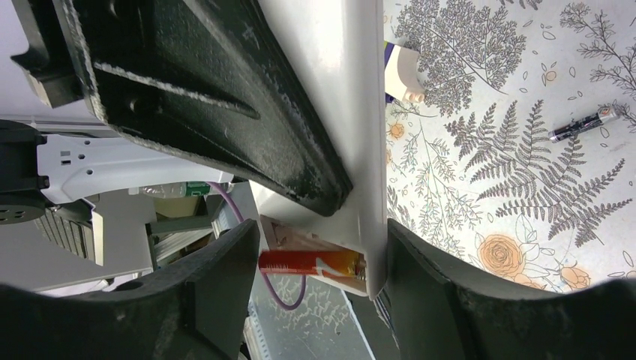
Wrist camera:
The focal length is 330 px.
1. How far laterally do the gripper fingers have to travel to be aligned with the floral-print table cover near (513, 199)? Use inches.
The lateral offset of the floral-print table cover near (513, 199) from the gripper fingertips is 6.8 in right.
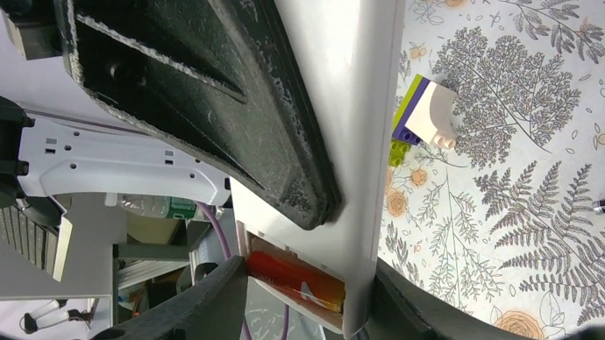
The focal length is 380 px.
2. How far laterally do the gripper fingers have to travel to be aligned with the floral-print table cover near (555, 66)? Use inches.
The lateral offset of the floral-print table cover near (555, 66) from the gripper fingertips is 7.7 in right.
